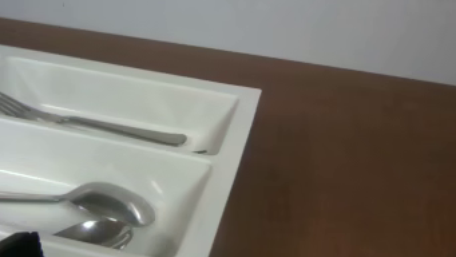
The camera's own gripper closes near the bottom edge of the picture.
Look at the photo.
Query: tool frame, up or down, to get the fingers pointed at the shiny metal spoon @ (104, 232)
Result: down
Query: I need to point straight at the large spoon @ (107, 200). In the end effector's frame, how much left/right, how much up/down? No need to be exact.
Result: left by 108 millimeters, down by 139 millimeters
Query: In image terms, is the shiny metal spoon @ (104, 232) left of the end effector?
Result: yes
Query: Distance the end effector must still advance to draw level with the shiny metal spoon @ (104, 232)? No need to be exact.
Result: 171 millimeters
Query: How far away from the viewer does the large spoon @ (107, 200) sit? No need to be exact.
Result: 332 millimeters
